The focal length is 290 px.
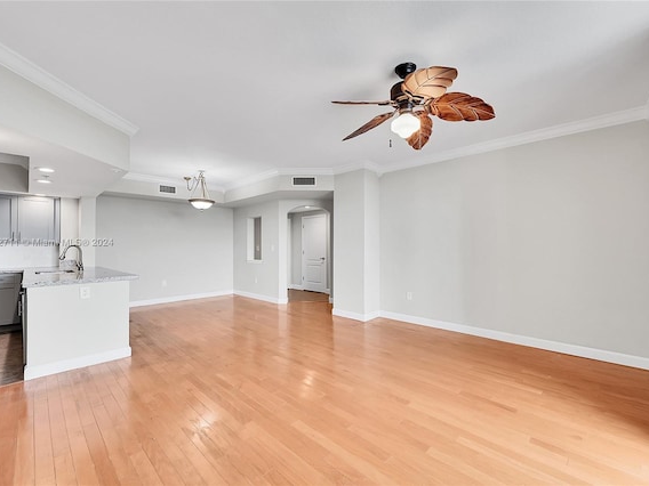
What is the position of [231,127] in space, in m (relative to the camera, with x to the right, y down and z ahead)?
(-1.07, -1.34, 3.43)

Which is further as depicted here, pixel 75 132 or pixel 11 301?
pixel 11 301

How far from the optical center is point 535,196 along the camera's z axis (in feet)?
11.6

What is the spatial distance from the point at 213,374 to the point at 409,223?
3.46 m

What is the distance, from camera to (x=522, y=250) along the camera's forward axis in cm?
363

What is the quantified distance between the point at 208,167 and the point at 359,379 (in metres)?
4.21

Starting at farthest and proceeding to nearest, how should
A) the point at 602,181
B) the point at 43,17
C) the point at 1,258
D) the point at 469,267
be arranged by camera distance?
1. the point at 1,258
2. the point at 469,267
3. the point at 602,181
4. the point at 43,17

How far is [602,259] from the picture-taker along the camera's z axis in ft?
10.2

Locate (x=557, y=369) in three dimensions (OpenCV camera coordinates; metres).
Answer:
(2.37, 1.28, 2.92)

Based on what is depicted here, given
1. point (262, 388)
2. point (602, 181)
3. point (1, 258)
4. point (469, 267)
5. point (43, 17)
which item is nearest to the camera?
point (43, 17)

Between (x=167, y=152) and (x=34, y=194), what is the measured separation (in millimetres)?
2539

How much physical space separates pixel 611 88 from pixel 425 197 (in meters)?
2.33

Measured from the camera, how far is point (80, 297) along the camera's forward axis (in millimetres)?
3190

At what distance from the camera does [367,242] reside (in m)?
4.88

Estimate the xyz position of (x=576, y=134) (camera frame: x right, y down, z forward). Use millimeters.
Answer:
(2866, -1240, 3259)

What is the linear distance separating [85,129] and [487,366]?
465cm

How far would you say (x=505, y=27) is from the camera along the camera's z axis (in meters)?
1.83

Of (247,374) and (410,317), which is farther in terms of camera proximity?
(410,317)

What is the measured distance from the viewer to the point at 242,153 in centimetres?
439

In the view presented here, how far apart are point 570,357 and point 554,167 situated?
2187 millimetres

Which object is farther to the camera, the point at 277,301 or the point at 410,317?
the point at 277,301

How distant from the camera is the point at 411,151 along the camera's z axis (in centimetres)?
423

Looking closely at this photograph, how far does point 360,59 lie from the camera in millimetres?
2159
